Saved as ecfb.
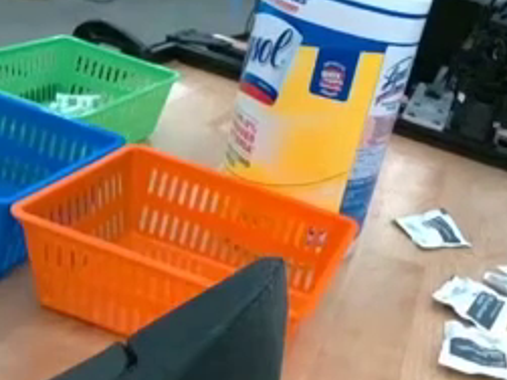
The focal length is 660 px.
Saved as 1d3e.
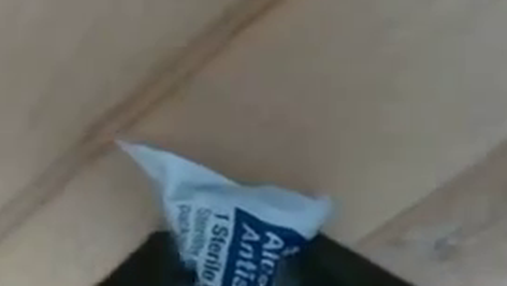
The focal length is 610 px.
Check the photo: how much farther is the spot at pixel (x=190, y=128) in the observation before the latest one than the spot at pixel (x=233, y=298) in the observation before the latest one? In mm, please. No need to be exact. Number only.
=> 525
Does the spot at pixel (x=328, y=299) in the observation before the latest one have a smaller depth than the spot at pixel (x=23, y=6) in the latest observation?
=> no
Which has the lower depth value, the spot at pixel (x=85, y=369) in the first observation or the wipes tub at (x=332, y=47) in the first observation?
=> spot at pixel (x=85, y=369) in the first observation
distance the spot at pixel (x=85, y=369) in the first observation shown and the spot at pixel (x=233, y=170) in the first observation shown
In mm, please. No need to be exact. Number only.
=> 357
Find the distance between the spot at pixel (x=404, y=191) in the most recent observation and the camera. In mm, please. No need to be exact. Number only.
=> 102
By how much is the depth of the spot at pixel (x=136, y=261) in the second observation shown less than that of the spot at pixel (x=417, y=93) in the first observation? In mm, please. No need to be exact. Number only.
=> 725
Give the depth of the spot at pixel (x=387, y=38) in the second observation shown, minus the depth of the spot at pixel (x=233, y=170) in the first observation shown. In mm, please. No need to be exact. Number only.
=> -339
